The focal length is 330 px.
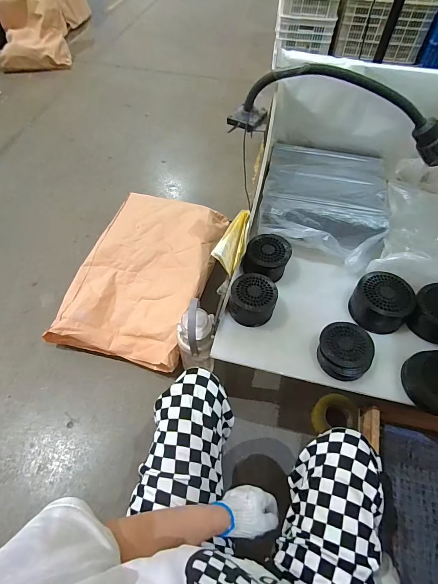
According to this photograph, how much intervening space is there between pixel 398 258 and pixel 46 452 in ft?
3.445

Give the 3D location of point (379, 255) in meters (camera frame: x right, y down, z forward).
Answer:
(0.386, -0.087, 0.789)

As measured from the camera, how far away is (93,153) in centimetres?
169.8

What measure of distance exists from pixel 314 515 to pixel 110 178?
5.188ft

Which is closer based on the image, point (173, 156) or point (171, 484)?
point (171, 484)

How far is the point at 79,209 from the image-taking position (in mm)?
1499

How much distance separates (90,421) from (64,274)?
1.947ft

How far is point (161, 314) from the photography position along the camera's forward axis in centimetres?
109.8

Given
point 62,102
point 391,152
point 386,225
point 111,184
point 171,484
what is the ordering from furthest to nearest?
point 62,102, point 111,184, point 391,152, point 386,225, point 171,484

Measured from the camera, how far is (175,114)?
1838 millimetres

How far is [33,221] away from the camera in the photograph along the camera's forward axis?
1436 millimetres

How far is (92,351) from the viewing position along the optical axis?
3.573ft

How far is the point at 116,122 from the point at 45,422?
160.4 cm

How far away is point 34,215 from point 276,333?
1277mm

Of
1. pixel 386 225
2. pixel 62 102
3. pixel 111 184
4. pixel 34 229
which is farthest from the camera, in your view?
pixel 62 102

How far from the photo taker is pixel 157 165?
1.677m

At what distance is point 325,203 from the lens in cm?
79.3

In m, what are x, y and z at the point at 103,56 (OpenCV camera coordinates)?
(-0.808, -1.651, 2.304)

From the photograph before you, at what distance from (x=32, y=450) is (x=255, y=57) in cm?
243.2

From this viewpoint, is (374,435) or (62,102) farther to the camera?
(62,102)

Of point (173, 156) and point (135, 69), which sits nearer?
point (173, 156)

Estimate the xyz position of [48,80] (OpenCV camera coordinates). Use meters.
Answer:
(-1.103, -1.375, 2.132)

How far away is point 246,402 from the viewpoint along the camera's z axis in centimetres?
101.5
